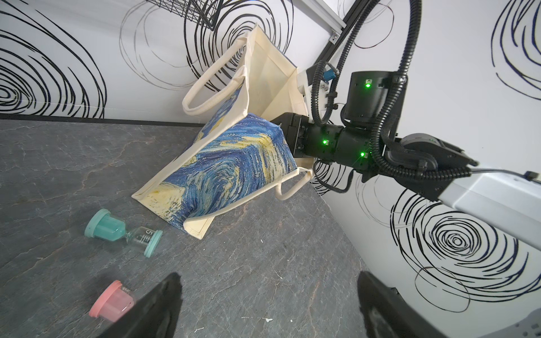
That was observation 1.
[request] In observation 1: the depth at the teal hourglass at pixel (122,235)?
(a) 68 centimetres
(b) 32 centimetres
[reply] (b)
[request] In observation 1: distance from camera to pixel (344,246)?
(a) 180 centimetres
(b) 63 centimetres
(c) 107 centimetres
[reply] (b)
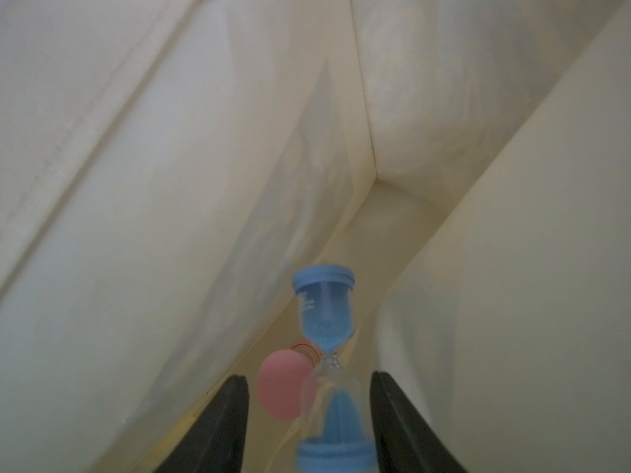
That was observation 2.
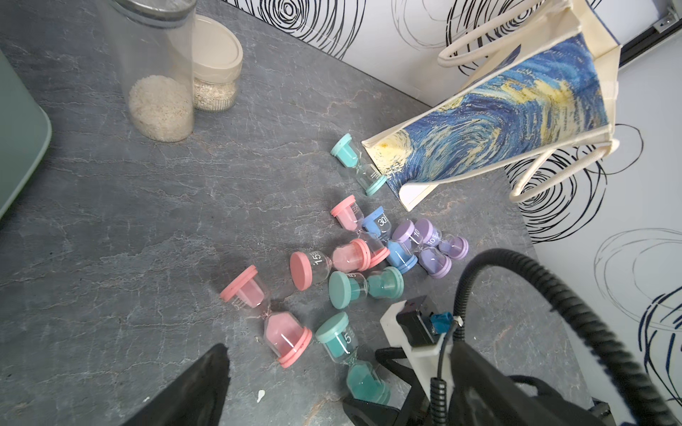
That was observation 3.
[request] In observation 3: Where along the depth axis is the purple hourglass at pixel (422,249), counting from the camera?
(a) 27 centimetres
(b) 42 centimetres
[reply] (b)
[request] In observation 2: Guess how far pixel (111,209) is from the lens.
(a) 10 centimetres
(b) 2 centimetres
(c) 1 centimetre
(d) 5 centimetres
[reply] (a)
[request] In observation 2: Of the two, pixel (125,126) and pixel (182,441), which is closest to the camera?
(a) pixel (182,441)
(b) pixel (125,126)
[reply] (a)
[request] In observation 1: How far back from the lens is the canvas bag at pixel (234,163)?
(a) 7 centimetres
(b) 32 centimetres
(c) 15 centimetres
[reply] (b)
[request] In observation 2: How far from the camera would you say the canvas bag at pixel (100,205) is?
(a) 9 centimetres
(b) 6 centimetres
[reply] (a)
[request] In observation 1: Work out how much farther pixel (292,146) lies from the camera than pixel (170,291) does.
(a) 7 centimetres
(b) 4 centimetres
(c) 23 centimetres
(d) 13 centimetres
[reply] (c)
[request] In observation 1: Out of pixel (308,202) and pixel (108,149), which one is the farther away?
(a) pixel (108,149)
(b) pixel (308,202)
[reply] (b)
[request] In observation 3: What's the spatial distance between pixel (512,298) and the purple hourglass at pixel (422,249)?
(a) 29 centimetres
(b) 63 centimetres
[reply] (a)
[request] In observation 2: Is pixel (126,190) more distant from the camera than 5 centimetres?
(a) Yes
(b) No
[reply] (a)
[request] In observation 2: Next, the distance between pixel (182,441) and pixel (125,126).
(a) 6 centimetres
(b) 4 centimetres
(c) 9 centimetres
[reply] (c)
